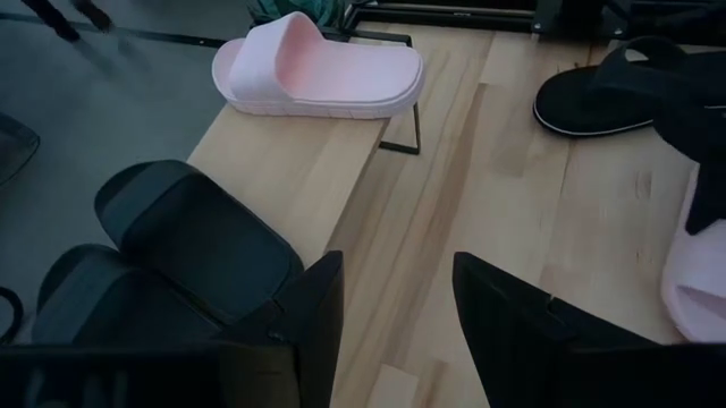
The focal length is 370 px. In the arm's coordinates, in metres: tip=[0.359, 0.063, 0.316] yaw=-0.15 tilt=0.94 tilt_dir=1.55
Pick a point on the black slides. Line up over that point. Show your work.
Black slides: at (194, 243)
Going straight down, the gripper lands at: (434, 394)
Gap right in the image ≈ -0.180 m
Gap up in the image ≈ 0.097 m
Image right, in the arm's axes = (cos(yaw), sin(yaw)) = (cos(-0.15), sin(-0.15)) = (0.989, -0.149)
Image up, in the arm's axes = (-sin(yaw), cos(yaw)) = (0.149, 0.989)
Move = gap right * image right + gap up * image up = -0.180 * (0.989, -0.149) + 0.097 * (0.149, 0.989) = (-0.164, 0.123) m
New position = tip + move = (0.359, 0.063) + (-0.164, 0.123) = (0.195, 0.186) m
Distance to move = sqrt((-0.164)^2 + 0.123^2) = 0.205 m
Lined up before the move (within 0.02 m)? 0.205 >= 0.02, so no
